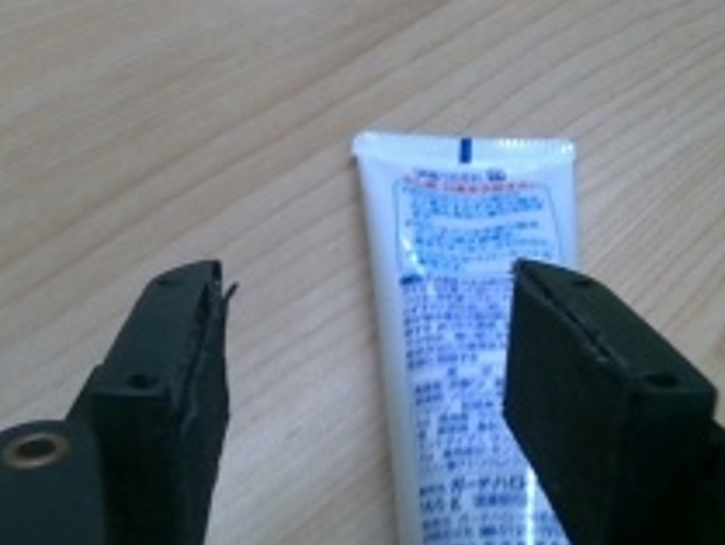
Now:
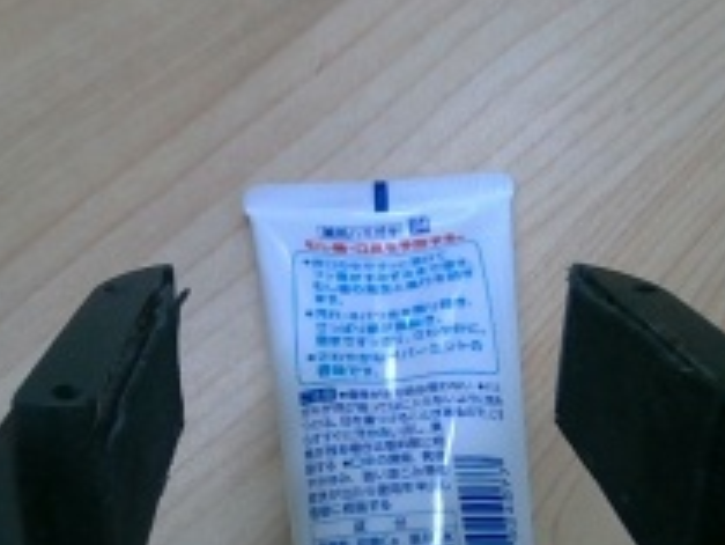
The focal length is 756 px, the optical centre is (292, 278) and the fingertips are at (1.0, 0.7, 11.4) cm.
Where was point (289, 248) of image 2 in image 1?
[390, 180]
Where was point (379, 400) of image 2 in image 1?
[468, 285]
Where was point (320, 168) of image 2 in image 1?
[416, 127]
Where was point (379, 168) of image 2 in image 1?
[465, 130]
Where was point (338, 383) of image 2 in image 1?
[432, 271]
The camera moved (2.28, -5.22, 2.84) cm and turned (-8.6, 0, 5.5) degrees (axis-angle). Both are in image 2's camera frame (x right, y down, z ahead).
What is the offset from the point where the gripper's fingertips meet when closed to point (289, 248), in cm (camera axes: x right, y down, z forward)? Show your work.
In image 1: (390, 180)
Lens distortion: small
Corrected for the turn = (390, 180) rotated by (8.6, 0, -5.5) degrees = (377, 52)
Disparity in y = 52 − 248 = -196 px
Pixels from centre = 52 − 278 = -226 px
Depth = (focal length × move down − pixels from centre × move ahead) ÷ disparity = (756 × (-5.22) − (-226) × 2.84) ÷ (-196) = (-3946.32 − (-641.84)) ÷ (-196) = -3304.48 ÷ (-196) = 16.9 cm
Right of the camera = (x − centre x) × depth ÷ focal length = (289 − 292) × 16.9 ÷ 756 = -0.1 cm
Down from the camera = (y − centre y) × depth ÷ focal length = (248 − 278) × 16.9 ÷ 756 = -0.7 cm
Offset = (right, down, depth) − fingertips = (-0.1, -0.7, 16.9) − (1.0, 0.7, 11.4) = (-1.1, -1.4, 5.5) cm
Is that point where the fingertips would close? no
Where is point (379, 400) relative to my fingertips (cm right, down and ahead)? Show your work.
In image 1: (468, 285)
Lens distortion: small
Corrected for the turn = (468, 285) rotated by (8.6, 0, -5.5) degrees = (464, 154)
Disparity in y = 154 − 400 = -246 px
Pixels from centre = 154 − 278 = -124 px
Depth = (focal length × move down − pixels from centre × move ahead) ÷ disparity = (756 × (-5.22) − (-124) × 2.84) ÷ (-246) = (-3946.32 − (-352.16)) ÷ (-246) = -3594.16 ÷ (-246) = 14.6 cm
Right of the camera = (x − centre x) × depth ÷ focal length = (379 − 292) × 14.6 ÷ 756 = 1.7 cm
Down from the camera = (y − centre y) × depth ÷ focal length = (400 − 278) × 14.6 ÷ 756 = 2.4 cm
Offset = (right, down, depth) − fingertips = (1.7, 2.4, 14.6) − (1.0, 0.7, 11.4) = (0.7, 1.7, 3.2) cm
Is that point where the fingertips would close? no
